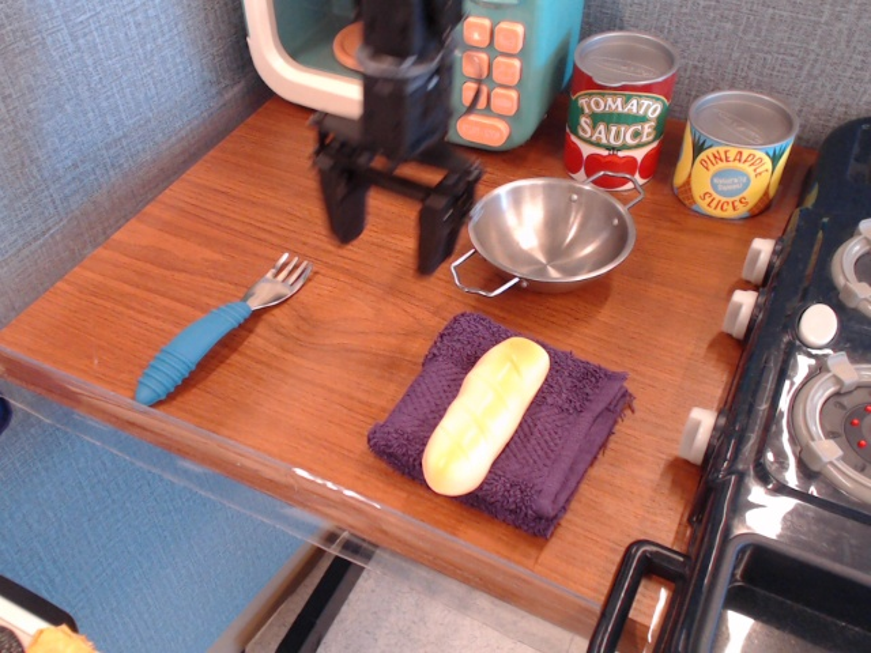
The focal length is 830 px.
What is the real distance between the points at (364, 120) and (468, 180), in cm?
6.0
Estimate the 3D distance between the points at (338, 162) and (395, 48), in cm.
7.8
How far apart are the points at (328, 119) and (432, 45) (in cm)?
7.3
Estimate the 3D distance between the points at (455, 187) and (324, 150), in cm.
7.8
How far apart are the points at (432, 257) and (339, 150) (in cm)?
7.5
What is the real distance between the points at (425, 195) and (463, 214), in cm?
2.3
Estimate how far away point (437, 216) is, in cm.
41.6
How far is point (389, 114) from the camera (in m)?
0.400
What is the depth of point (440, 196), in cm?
41.1
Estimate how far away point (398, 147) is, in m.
0.409
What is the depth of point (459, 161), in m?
0.409
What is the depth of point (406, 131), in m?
0.402
